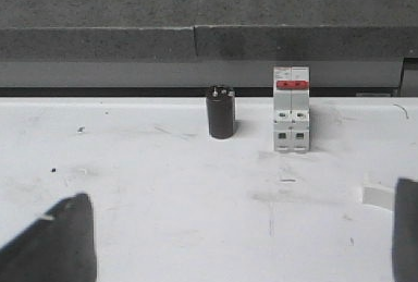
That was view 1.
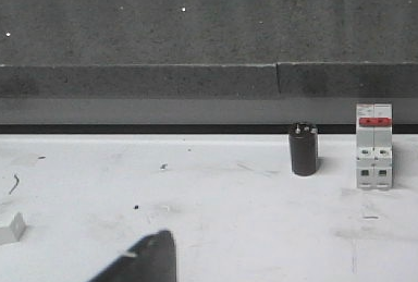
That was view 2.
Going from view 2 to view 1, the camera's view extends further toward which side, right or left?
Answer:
right
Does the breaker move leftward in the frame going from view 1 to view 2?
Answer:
no
